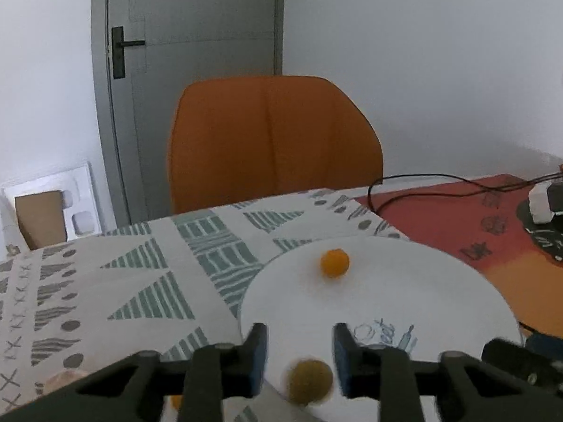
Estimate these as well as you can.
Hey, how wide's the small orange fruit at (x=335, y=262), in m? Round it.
0.03 m.
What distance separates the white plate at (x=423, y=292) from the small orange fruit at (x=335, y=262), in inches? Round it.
3 in.
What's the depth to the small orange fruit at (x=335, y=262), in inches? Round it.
12 in.
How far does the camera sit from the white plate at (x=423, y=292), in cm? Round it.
30 cm.
